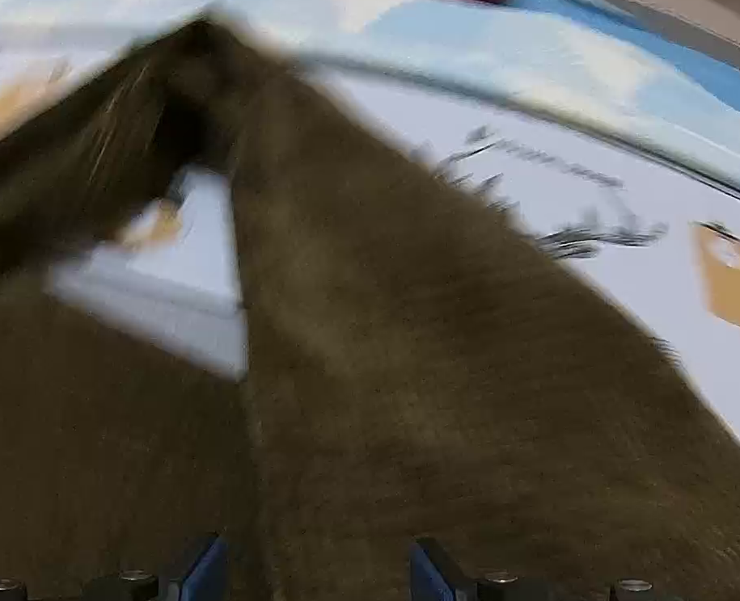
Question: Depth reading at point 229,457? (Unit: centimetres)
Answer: 22.4

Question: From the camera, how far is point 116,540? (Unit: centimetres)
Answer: 19.1

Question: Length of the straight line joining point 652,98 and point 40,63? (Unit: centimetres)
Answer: 64.3

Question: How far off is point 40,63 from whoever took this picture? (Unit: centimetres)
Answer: 52.2

